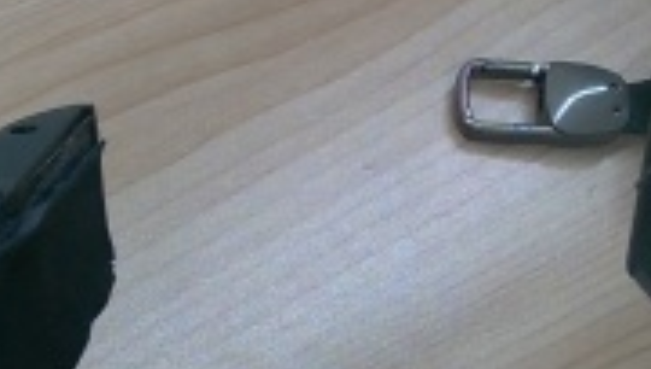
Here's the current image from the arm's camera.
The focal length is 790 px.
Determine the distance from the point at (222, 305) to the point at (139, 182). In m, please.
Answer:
0.035 meters
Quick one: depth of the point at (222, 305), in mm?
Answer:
169 millimeters
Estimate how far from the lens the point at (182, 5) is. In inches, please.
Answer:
8.1 inches
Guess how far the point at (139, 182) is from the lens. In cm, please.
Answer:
18.0 centimeters
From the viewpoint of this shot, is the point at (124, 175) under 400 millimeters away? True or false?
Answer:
True
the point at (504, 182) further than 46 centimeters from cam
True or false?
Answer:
False
